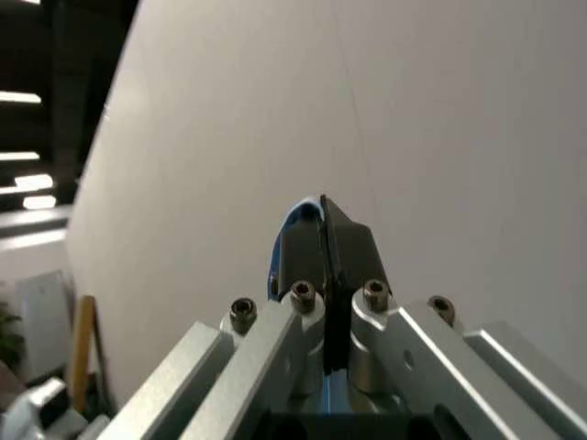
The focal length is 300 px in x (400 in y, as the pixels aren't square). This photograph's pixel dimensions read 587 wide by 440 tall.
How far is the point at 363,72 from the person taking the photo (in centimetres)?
62.7

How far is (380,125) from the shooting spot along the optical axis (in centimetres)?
62.2

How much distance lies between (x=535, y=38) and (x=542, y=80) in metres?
0.048

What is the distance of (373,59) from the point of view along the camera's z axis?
606mm

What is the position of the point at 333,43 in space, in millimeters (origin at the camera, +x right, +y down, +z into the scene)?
(96, -302, 670)

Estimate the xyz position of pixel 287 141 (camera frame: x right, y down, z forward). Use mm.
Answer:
(-9, -162, 804)

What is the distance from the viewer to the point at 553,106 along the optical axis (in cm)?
42.9

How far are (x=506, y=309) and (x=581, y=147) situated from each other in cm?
20.9

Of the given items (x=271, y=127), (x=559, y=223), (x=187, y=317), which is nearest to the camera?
(x=559, y=223)

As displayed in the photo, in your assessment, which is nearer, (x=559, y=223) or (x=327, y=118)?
(x=559, y=223)

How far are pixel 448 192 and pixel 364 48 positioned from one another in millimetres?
278

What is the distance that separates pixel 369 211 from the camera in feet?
2.156

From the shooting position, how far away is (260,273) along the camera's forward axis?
3.073ft

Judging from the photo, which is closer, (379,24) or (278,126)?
(379,24)

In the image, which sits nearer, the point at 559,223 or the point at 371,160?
the point at 559,223

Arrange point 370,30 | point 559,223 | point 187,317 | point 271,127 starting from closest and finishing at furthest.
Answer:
point 559,223, point 370,30, point 271,127, point 187,317

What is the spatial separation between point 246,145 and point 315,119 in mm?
281

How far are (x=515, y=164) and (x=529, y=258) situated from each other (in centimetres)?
11.3

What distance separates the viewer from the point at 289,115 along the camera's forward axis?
0.789m

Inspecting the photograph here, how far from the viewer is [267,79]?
2.743 feet

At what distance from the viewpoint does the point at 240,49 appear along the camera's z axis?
90.6cm

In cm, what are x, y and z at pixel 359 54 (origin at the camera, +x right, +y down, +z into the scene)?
(14.5, -26.6, 62.8)

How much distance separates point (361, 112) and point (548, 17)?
31.3 centimetres
